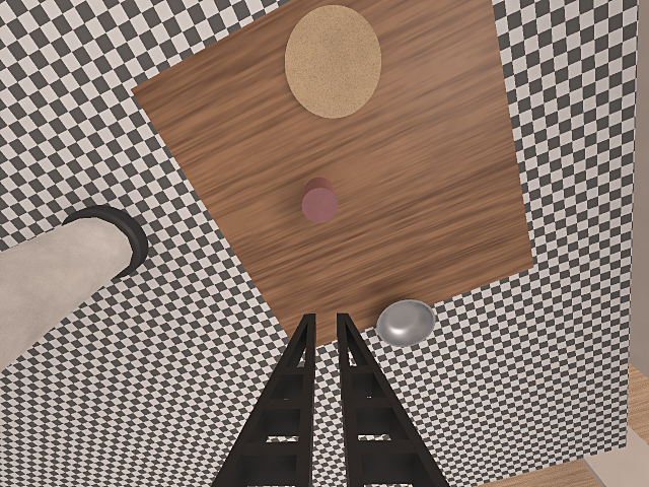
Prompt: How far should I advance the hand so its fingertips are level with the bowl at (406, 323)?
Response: around 242 millimetres

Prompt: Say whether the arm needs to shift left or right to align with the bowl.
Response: right

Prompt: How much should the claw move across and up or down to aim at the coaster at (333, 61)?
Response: right 9 millimetres, up 134 millimetres

